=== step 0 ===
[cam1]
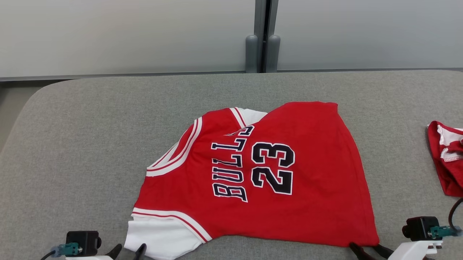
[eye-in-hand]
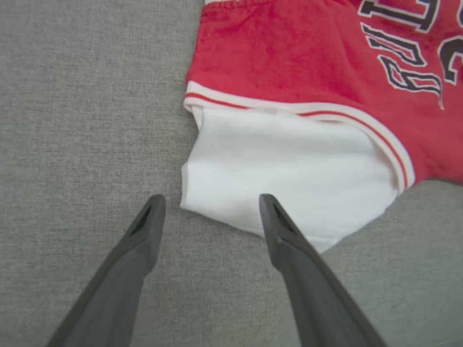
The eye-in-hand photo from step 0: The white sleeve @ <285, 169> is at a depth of 12.3 centimetres.
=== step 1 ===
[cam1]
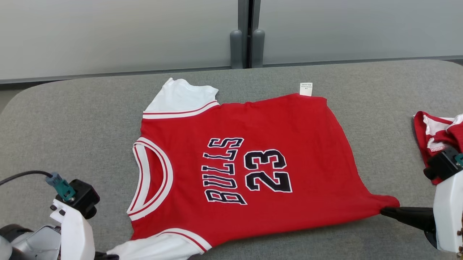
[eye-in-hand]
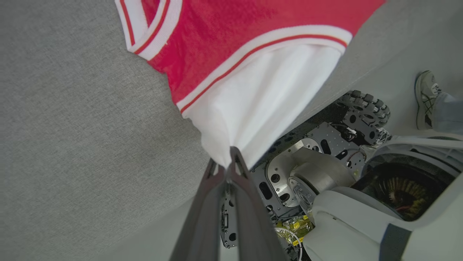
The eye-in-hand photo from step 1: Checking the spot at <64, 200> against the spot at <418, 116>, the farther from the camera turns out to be the spot at <418, 116>.
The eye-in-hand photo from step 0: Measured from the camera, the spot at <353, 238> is 14.6 centimetres away.
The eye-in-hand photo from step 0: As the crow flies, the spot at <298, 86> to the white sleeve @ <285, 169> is 5.4 centimetres.
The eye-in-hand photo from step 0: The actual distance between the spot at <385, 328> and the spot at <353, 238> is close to 5.8 centimetres.
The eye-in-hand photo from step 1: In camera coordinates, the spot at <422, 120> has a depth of 61.9 centimetres.
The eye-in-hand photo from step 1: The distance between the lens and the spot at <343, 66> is 25.9 centimetres.
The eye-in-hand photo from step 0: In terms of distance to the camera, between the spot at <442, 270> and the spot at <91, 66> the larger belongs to the spot at <442, 270>.
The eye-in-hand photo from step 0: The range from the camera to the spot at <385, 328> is 13.9 centimetres.
